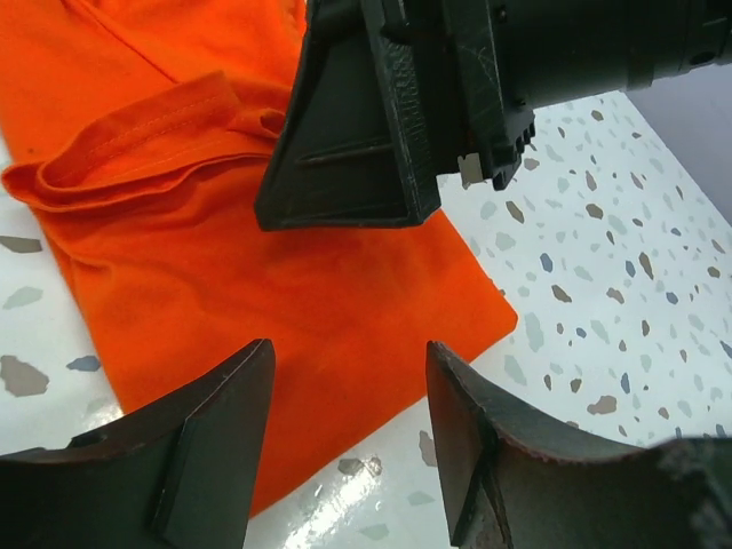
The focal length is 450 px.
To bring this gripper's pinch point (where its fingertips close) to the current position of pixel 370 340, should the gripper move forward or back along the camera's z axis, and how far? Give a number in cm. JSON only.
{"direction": "forward", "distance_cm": 7.5}

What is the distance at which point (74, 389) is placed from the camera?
0.181m

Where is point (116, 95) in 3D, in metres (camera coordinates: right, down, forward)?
(-0.127, -0.090, 0.217)

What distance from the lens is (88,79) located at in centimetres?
21.3

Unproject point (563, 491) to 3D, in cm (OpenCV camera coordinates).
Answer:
(2.1, 2.3, 4.9)

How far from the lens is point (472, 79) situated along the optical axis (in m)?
0.125

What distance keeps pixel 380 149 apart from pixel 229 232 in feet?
0.359

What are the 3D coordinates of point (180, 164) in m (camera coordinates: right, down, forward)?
(-0.089, -0.053, 0.204)

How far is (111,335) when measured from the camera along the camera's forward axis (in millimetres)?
180

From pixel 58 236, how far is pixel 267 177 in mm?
95

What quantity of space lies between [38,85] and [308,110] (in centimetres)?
14.6

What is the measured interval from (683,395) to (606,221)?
154mm

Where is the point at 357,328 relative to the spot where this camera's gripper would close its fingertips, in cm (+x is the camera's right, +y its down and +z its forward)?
(0.0, 0.1, 7.4)

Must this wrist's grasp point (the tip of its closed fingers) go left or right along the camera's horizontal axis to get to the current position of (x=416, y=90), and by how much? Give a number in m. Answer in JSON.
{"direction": "right", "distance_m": 0.021}

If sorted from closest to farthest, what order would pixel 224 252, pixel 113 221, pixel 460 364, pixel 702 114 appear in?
pixel 460 364 < pixel 113 221 < pixel 224 252 < pixel 702 114

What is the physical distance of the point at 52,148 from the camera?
20.0 centimetres

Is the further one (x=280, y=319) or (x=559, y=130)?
(x=559, y=130)

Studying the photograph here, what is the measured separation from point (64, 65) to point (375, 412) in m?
0.222

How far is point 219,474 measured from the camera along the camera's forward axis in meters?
0.093

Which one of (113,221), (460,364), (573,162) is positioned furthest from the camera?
(573,162)

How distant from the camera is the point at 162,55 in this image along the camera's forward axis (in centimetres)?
23.5

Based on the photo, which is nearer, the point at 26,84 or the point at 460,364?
the point at 460,364

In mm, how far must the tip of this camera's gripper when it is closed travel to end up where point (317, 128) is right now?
76

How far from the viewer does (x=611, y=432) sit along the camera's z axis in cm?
29.9

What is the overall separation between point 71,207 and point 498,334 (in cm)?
22.4

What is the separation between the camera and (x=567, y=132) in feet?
1.392

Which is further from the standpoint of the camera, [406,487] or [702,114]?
[702,114]
